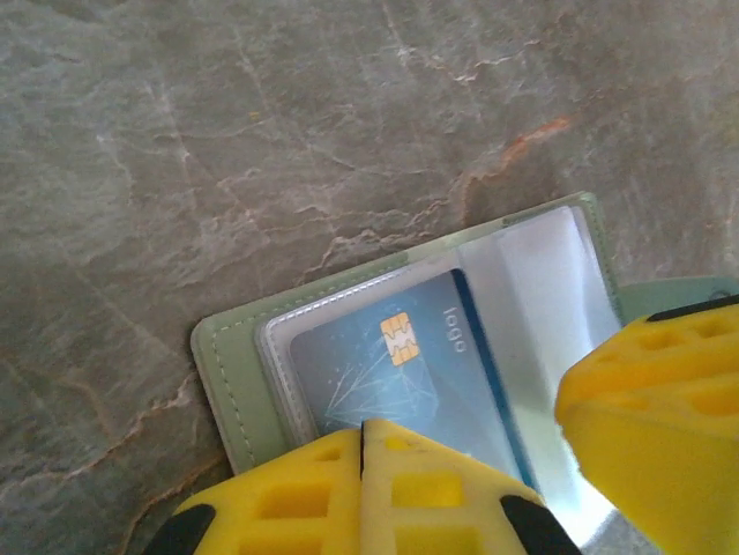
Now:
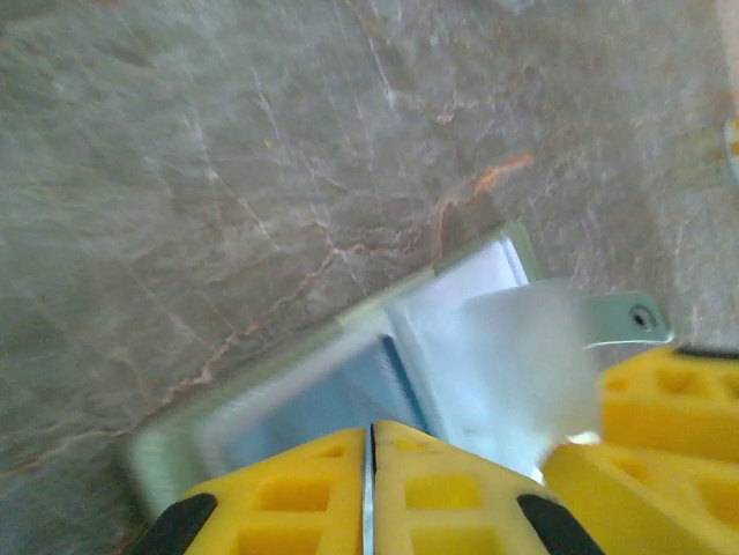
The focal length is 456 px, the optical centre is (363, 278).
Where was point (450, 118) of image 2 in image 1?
[474, 78]
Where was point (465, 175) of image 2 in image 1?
[492, 144]
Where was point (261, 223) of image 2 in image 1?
[247, 211]
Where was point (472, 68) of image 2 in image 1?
[499, 18]
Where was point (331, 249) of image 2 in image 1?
[334, 238]
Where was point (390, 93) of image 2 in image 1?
[402, 49]
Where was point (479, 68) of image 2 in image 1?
[507, 18]
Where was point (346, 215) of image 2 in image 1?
[351, 197]
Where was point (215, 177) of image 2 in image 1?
[187, 157]
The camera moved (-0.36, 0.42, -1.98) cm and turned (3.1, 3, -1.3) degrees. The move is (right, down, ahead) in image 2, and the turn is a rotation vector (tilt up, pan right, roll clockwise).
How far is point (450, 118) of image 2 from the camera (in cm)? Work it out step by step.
Match in image 1: (474, 78)
Lens distortion: small
Corrected for the turn = (474, 78) rotated by (-3.1, -3, 1.3) degrees = (451, 111)
Disparity in y = 111 − 118 = -7 px, too small to triangulate
Depth ≈ 17.4 cm
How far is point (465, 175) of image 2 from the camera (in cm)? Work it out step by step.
Match in image 1: (492, 144)
Lens distortion: small
Corrected for the turn = (492, 144) rotated by (-3.1, -3, 1.3) degrees = (468, 175)
Disparity in x = 468 − 465 = 3 px, too small to triangulate
Depth ≈ 17.6 cm
